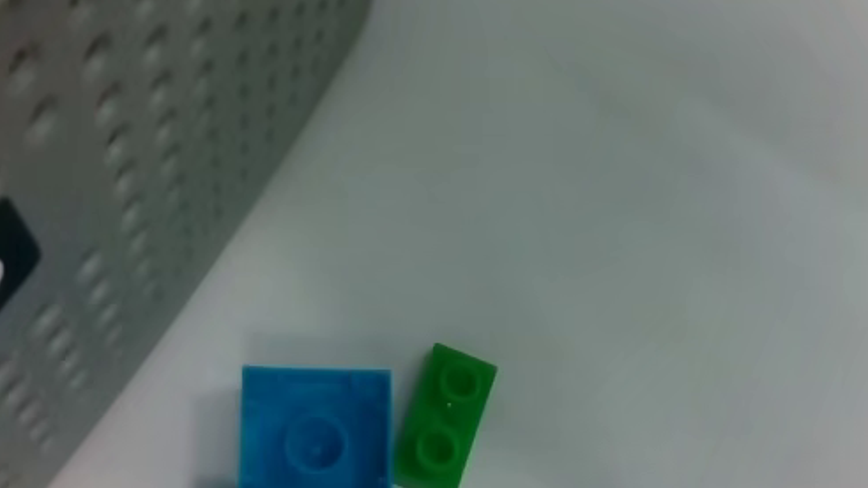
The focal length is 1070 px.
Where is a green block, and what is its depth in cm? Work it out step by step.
Position in the image: (446, 416)
Edge pixels: (405, 412), (474, 435)
Span in pixels = √((474 − 405)² + (435 − 412)²) = 73 px
Physical span ≈ 1.6 cm
Depth = focal length × physical span / span in pixels = 1070 × 1.6 / 73 = 23.5 cm
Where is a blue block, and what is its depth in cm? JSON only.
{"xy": [315, 442], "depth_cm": 22.4}
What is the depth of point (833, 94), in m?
0.29
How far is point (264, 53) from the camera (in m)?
0.18
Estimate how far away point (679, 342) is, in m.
0.26
